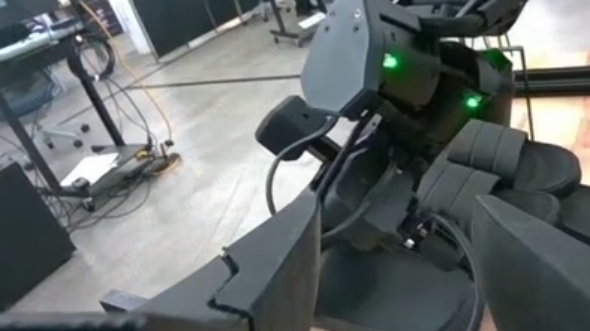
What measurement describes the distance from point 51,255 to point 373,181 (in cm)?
253.6

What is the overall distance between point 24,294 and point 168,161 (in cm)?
112.4

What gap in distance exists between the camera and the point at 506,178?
47.8 cm

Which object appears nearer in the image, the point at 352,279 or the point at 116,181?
the point at 352,279

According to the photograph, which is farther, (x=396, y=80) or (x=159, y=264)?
(x=159, y=264)

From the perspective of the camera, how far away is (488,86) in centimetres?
31.6

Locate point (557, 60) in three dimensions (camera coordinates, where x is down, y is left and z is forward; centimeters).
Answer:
(-19.3, -48.7, 83.4)

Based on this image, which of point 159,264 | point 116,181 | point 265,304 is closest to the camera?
point 265,304

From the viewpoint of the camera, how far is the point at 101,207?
122.23 inches

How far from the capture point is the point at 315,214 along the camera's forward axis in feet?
0.32

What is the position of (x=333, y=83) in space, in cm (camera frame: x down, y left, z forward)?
(-4.8, -2.3, 27.7)

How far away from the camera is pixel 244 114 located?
11.804 feet

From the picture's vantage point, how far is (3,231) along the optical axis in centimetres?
234.9

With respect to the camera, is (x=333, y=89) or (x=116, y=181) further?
(x=116, y=181)

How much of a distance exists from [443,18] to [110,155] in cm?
334.9

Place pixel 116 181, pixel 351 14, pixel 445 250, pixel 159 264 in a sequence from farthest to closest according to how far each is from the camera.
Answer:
pixel 116 181, pixel 159 264, pixel 445 250, pixel 351 14

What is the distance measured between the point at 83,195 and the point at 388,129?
3018 mm

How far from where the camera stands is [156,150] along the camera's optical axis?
134.37 inches

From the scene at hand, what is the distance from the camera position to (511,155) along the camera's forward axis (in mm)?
490

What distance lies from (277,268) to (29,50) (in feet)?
10.38

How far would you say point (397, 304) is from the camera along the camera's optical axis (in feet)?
1.34

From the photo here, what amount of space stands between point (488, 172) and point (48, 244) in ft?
8.09

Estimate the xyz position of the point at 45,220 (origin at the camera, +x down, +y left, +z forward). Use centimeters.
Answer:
(25.8, 117.5, 248.4)
